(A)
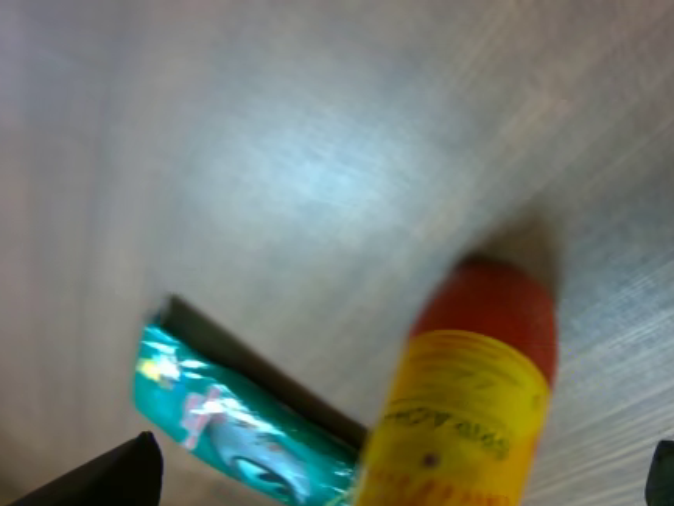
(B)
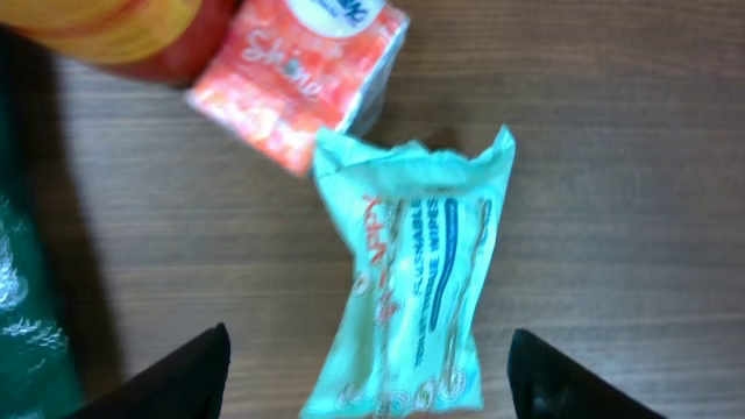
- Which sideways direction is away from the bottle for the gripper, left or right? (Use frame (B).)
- right
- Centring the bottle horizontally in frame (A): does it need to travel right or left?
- left
